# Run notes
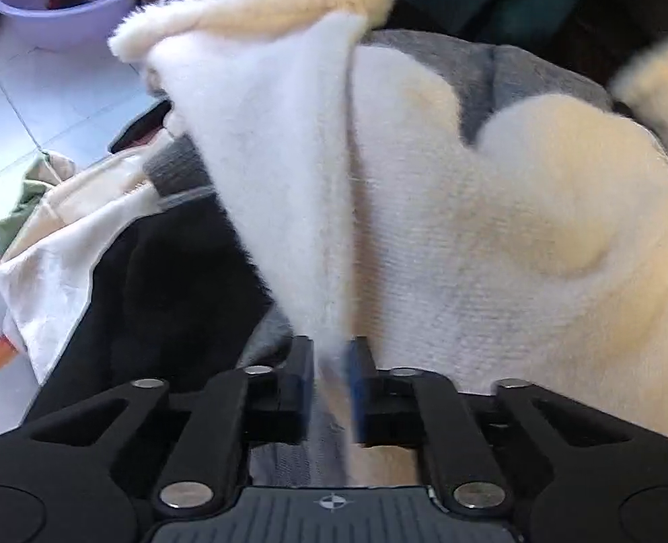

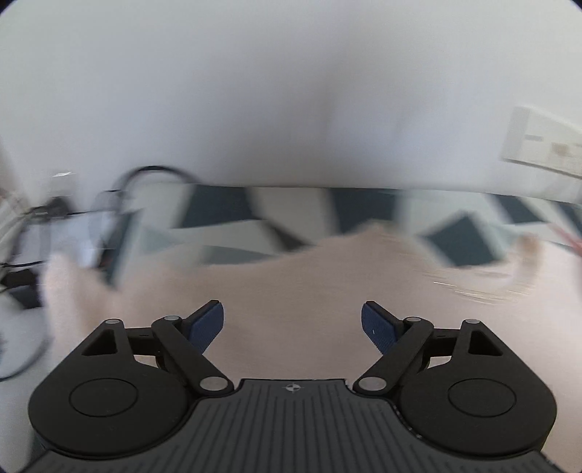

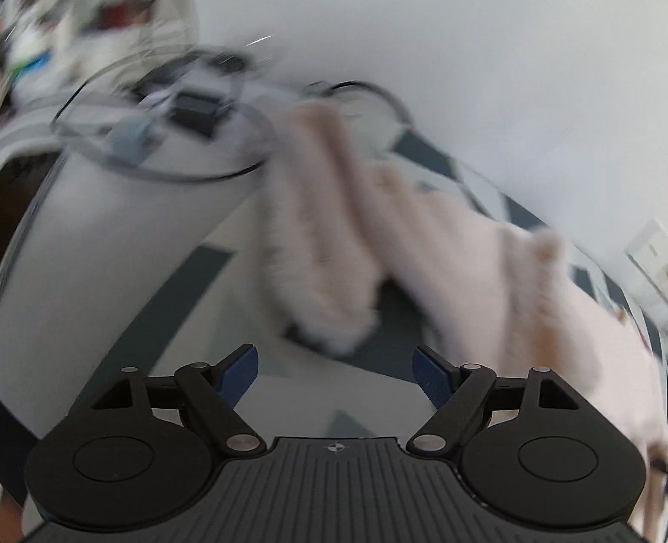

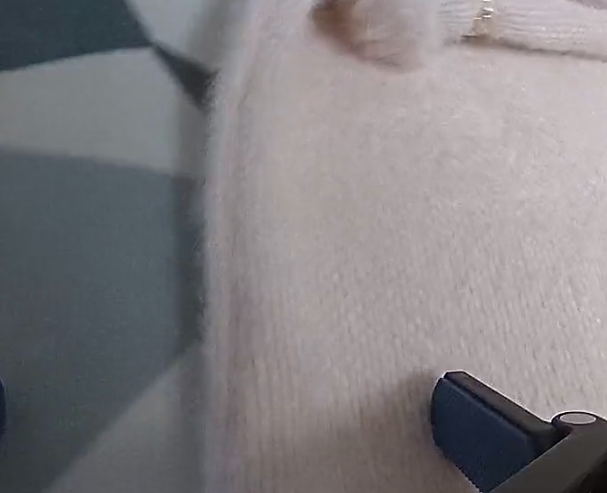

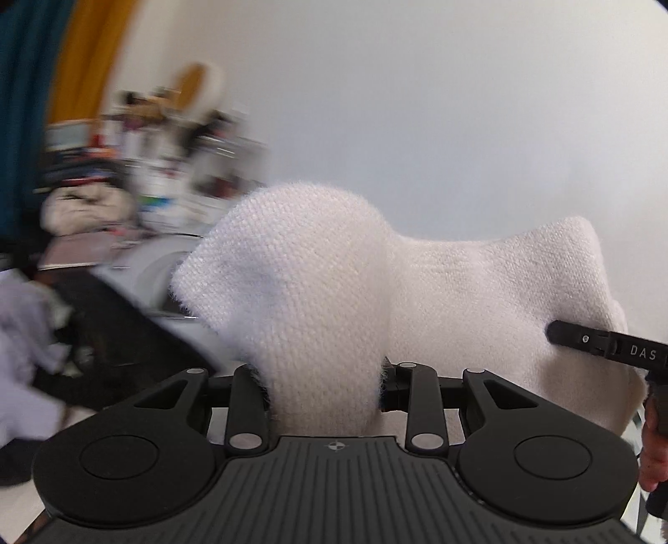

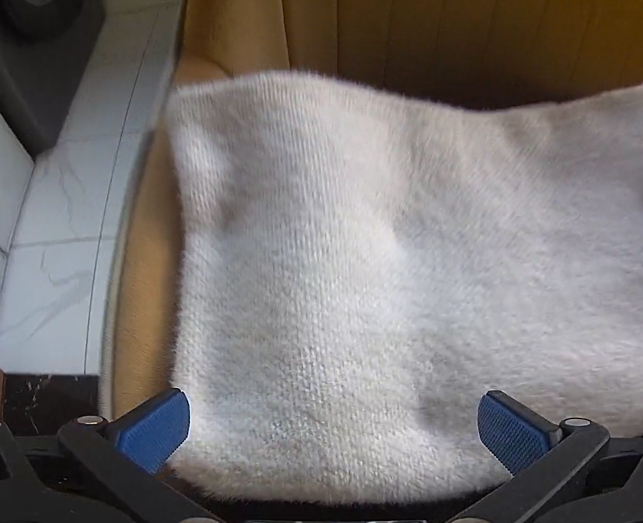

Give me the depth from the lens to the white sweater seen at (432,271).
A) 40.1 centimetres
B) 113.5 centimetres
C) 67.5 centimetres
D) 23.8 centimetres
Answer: D
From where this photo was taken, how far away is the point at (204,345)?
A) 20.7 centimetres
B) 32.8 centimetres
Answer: A
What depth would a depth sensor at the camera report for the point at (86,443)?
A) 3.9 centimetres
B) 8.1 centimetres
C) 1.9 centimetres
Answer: B
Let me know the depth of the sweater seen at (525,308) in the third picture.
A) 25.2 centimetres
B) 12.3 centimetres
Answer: A
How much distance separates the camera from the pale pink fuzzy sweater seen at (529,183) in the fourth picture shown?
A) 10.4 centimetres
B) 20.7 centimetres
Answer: B
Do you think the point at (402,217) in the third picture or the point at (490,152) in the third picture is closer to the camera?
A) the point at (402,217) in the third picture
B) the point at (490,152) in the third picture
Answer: A
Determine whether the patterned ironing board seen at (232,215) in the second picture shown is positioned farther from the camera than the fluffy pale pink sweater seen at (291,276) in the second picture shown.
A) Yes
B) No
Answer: A
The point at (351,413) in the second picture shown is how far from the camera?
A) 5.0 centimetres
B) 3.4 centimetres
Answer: A
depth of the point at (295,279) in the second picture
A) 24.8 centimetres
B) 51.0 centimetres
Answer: A
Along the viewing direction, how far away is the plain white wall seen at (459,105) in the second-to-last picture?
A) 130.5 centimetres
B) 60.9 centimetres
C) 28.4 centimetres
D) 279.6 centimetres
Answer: B
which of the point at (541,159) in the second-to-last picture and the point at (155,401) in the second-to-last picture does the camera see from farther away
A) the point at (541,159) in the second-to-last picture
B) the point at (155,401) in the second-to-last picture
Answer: A
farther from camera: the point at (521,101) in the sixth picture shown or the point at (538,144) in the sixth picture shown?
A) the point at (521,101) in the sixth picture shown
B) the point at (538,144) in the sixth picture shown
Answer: A
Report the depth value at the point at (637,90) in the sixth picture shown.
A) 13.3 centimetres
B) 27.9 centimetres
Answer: B
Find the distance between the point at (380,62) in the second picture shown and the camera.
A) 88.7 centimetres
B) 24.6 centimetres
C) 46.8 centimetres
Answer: B
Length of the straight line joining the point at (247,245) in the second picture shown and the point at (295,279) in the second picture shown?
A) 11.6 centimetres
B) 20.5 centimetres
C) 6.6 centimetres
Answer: C
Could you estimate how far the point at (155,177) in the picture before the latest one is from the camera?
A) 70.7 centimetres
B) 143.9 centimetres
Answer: A
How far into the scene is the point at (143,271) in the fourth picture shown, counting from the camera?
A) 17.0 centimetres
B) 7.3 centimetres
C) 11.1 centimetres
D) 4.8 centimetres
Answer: A
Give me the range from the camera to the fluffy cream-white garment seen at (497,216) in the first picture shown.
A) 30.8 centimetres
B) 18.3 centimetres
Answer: B
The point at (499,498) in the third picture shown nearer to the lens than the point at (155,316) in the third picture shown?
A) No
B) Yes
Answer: B
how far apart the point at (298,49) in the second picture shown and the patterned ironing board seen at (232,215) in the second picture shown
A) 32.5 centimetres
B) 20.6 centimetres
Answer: B
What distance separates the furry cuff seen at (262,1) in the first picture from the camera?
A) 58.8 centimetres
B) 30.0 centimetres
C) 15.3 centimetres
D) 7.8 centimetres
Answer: B
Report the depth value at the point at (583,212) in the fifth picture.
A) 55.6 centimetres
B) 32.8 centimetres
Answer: A
